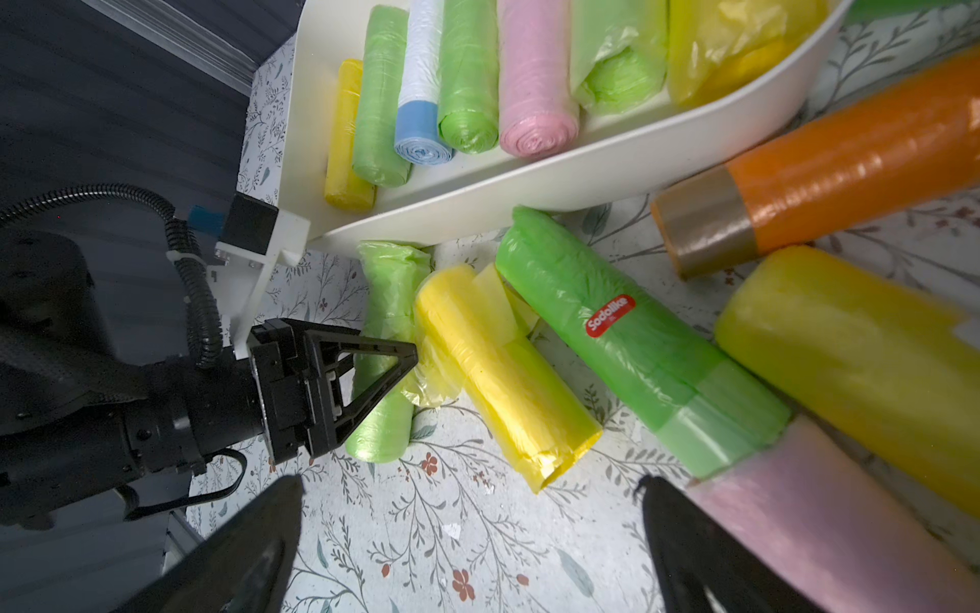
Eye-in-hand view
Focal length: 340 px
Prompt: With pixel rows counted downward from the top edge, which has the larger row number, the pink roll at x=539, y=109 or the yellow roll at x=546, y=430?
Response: The yellow roll.

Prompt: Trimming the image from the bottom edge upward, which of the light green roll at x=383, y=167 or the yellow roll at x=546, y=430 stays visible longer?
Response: The light green roll.

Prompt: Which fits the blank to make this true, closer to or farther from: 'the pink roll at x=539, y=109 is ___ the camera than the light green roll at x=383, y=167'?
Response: Closer to.

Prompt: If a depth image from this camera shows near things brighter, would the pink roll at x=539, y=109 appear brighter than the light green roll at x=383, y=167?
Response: Yes.

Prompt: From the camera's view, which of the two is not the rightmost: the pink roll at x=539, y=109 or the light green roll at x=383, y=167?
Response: The light green roll.

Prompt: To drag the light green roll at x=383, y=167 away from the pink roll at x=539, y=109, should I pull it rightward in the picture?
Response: No.

